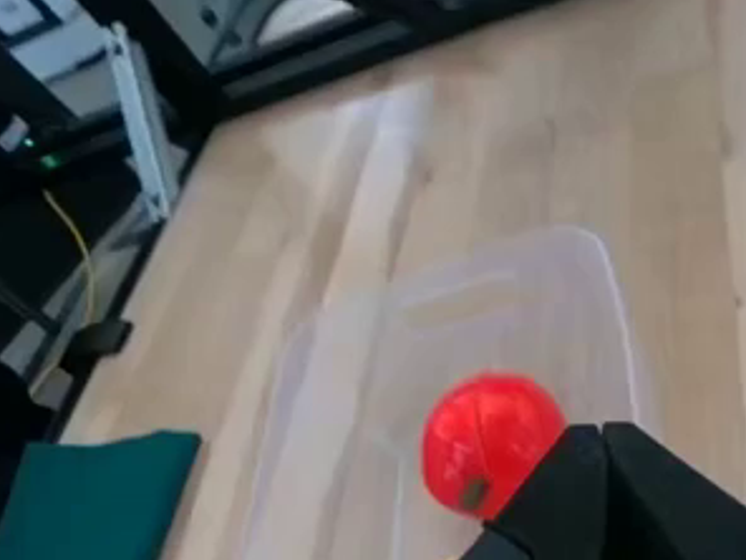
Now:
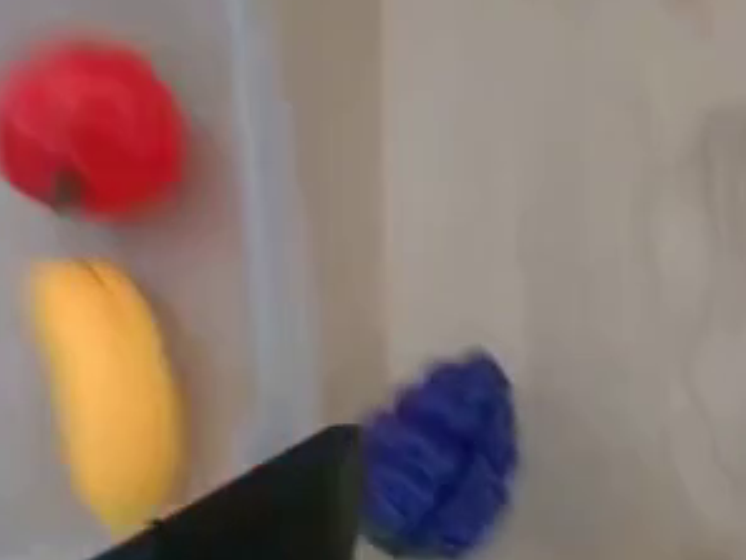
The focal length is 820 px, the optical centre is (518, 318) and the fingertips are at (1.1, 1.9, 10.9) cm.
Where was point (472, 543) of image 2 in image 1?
out of view
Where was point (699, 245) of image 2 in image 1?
out of view
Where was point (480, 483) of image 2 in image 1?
out of view
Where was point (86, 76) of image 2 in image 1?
[499, 398]
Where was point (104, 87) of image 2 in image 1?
[512, 405]
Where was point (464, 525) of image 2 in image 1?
out of view
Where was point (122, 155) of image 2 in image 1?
[521, 461]
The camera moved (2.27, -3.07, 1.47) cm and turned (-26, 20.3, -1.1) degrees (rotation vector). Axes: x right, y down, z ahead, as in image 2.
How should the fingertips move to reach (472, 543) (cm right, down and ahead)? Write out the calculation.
In image 1: out of view, so can't triangulate
Depth ≈ 23.3 cm
Right of the camera = (x - centre x) * depth / focal length = (472 - 518) * 23.3 / 820 = -1.3 cm
Down from the camera = (y - centre y) * depth / focal length = (543 - 318) * 23.3 / 820 = 6.4 cm
From the fingertips = (right, down, depth) - fingertips = (-1.3, 6.4, 23.3) - (1.1, 1.9, 10.9) = (-2.4, 4.5, 12.4) cm
Is that point where the fingertips would close? no
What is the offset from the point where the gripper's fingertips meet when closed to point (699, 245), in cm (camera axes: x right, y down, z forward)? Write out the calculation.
In image 1: out of view, so can't triangulate
Depth ≈ 27.9 cm
Right of the camera = (x - centre x) * depth / focal length = (699 - 518) * 27.9 / 820 = 6.2 cm
Down from the camera = (y - centre y) * depth / focal length = (245 - 318) * 27.9 / 820 = -2.5 cm
From the fingertips = (right, down, depth) - fingertips = (6.2, -2.5, 27.9) - (1.1, 1.9, 10.9) = (5.1, -4.4, 17.0) cm
Is that point where the fingertips would close? no
